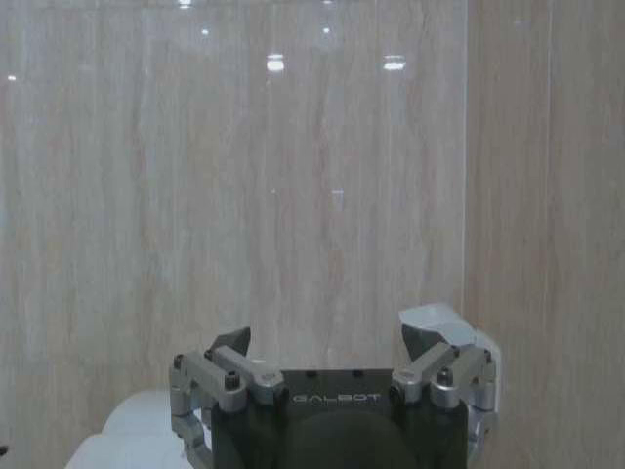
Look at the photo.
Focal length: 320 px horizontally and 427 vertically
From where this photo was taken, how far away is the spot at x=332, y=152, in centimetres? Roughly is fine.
63
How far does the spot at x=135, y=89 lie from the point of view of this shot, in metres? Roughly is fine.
0.67
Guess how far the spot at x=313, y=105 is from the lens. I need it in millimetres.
637
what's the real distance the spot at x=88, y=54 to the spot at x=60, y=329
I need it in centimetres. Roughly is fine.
45
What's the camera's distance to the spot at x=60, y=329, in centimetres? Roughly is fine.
68
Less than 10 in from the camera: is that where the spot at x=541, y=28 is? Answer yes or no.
No
